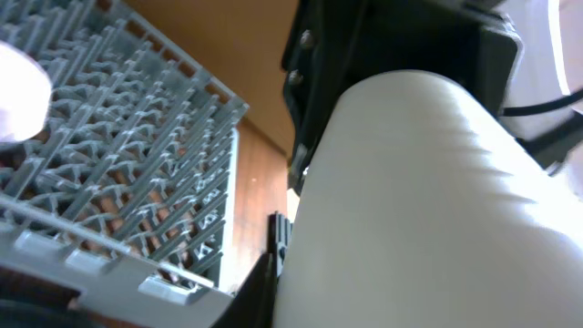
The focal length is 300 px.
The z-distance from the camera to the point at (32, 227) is 257 mm.
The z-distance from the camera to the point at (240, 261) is 515 mm.
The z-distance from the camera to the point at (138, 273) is 284 mm.
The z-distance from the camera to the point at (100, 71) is 525 mm.
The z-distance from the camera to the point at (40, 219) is 233 mm.
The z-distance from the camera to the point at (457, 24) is 126 mm.
